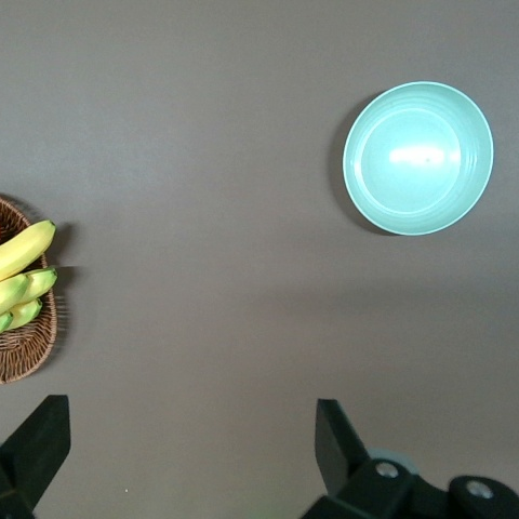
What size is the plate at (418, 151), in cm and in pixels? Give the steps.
True size: about 19.5 cm
Opposite edges: (363, 213), (474, 102)
Apparent size = sqrt((474 - 363)^2 + (213 - 102)^2) = 157 px
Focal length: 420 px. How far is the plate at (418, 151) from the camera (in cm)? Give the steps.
Depth = focal length * true size / apparent size = 420 * 19.5 / 157 = 52.2 cm
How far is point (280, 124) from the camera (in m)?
0.57
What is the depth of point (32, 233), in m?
0.53
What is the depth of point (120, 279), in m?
0.61
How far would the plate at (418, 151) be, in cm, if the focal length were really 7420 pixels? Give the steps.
Depth = focal length * true size / apparent size = 7420 * 19.5 / 157 = 921.6 cm
